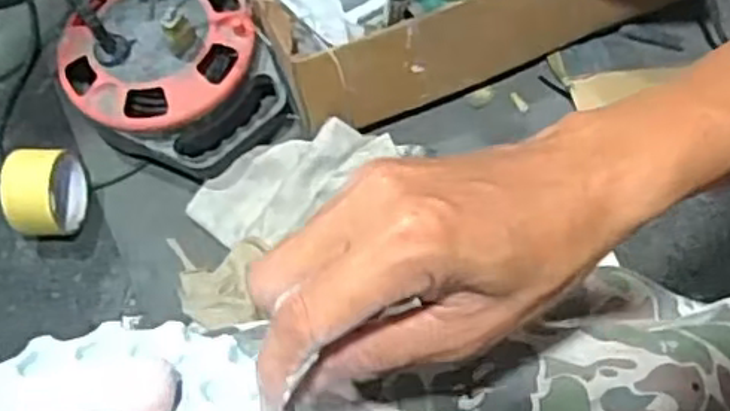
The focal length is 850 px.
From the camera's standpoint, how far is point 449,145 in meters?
0.910

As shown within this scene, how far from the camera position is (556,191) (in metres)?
0.305

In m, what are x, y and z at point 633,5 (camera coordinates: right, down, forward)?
(0.291, -0.215, 0.916)

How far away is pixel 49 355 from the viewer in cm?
37.5

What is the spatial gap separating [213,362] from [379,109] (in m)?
0.565

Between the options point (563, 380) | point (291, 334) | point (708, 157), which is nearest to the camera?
point (291, 334)

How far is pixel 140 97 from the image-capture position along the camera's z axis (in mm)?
873

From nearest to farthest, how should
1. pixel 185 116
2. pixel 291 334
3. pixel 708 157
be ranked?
pixel 291 334
pixel 708 157
pixel 185 116

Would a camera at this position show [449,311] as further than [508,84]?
No

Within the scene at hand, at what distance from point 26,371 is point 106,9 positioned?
62.4cm

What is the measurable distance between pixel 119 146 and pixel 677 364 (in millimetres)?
700

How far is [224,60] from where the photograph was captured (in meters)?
0.891

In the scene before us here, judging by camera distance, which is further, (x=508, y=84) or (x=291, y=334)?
(x=508, y=84)

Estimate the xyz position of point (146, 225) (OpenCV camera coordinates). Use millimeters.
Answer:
(-231, 23, 911)

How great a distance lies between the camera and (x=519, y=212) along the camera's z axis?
29.5 centimetres

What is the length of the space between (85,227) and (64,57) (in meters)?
0.176

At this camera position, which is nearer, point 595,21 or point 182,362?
point 182,362

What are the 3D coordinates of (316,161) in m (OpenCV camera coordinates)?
(-0.047, -0.042, 0.836)

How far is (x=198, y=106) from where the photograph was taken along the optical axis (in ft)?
2.836

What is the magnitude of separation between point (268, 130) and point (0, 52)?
0.348 meters

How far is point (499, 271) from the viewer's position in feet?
0.954

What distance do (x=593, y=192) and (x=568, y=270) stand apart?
0.031m

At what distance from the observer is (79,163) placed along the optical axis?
2.978 ft
